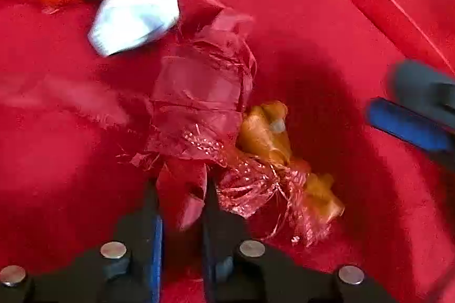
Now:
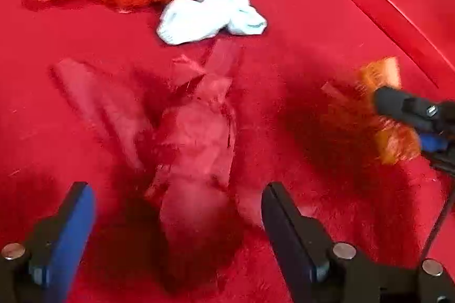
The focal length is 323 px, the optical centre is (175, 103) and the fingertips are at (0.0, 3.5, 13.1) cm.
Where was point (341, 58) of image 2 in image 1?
[319, 51]
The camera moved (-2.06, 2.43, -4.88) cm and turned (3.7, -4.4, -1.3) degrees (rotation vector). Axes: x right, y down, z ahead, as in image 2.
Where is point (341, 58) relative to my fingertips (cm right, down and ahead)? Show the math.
Same point in image 1: (319, 51)
Lens distortion: too large to triangulate
Estimated depth ≈ 28.8 cm
Right of the camera ≈ 16.5 cm
Down from the camera ≈ -4.6 cm
Offset = (right, down, depth) - fingertips = (16.5, -4.6, 28.8) - (0.0, 3.5, 13.1) = (16.5, -8.1, 15.7) cm
Would closing now pinch that exact spot? no
